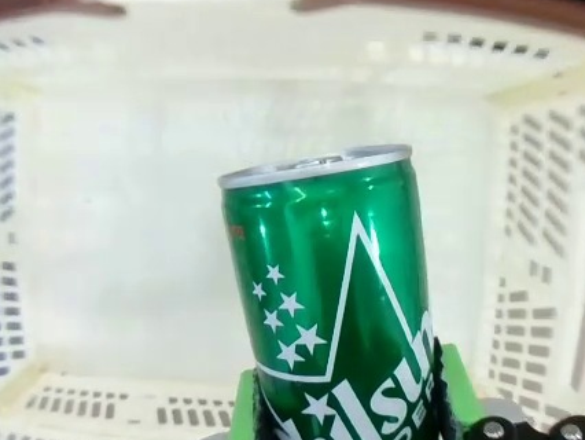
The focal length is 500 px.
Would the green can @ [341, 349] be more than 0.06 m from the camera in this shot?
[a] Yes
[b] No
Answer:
[a] Yes
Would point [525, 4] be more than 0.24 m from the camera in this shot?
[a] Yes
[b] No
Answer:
[b] No
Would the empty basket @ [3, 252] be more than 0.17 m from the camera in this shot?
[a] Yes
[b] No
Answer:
[a] Yes
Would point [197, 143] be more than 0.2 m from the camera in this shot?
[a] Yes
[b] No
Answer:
[a] Yes
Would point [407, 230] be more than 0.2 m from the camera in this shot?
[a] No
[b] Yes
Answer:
[a] No
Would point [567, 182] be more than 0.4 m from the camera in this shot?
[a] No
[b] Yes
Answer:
[a] No
